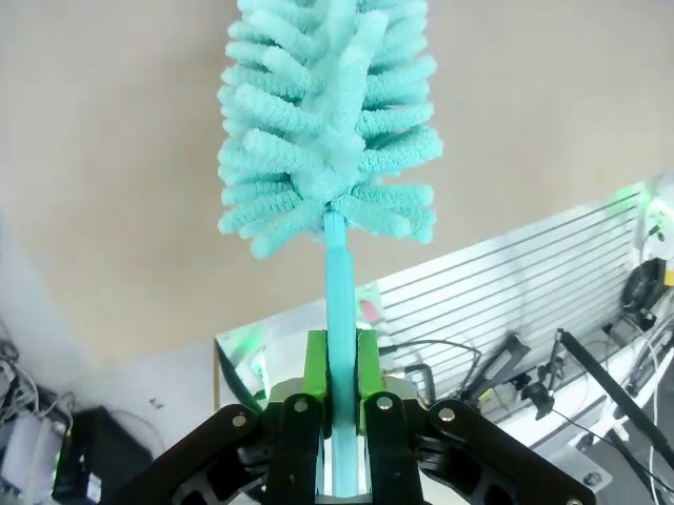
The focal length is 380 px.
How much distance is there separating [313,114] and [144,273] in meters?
0.257

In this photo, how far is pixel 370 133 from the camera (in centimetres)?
12.7

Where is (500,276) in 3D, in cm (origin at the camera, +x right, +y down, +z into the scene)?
(27.6, 3.0, 60.8)

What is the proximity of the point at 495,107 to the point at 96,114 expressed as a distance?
1.088 ft

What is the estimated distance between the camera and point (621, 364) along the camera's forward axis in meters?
0.751

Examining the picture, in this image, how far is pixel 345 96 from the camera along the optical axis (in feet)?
0.369

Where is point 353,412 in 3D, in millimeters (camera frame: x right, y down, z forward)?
(5, 53, 123)

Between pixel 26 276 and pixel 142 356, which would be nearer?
pixel 142 356

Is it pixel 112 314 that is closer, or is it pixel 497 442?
pixel 497 442

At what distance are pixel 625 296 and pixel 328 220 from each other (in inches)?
37.95

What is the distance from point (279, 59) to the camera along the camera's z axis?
110 millimetres

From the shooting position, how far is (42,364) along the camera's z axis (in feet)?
4.182

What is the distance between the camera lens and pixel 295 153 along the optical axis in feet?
0.391

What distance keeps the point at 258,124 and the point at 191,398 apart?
5.602ft

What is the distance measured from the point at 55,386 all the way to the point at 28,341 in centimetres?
28.4

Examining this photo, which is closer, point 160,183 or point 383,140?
point 383,140

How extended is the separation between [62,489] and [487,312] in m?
1.749

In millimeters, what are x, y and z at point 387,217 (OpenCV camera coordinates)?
(18, -15, 136)

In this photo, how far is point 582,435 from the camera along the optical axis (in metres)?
0.881

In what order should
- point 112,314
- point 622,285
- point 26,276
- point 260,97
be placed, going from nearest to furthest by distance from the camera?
point 260,97 → point 112,314 → point 622,285 → point 26,276

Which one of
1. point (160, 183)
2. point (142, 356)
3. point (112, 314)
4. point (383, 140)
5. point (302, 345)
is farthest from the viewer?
point (302, 345)

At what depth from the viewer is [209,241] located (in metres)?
0.310

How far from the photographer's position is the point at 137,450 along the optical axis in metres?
1.661
